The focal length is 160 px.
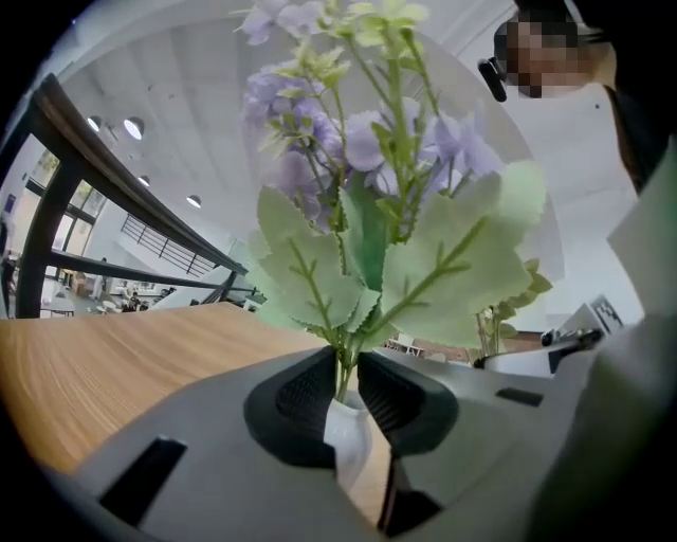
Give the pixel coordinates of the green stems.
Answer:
[343,373]

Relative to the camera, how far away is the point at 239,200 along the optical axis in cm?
460.7

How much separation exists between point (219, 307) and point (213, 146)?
4442mm

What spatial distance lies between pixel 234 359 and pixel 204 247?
2.203 feet

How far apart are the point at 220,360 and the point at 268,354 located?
0.167 meters

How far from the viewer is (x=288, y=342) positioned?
619mm

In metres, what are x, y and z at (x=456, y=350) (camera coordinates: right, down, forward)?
(2.381, 1.656, 2.639)

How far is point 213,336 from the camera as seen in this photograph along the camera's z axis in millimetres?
344

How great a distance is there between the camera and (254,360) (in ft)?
1.098

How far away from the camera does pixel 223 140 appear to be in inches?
97.13

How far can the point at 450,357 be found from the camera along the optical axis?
2.655 m

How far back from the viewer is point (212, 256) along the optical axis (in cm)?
79.9

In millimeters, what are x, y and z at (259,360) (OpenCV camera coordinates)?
(-204, 230, 349)

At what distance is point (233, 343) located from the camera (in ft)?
1.213
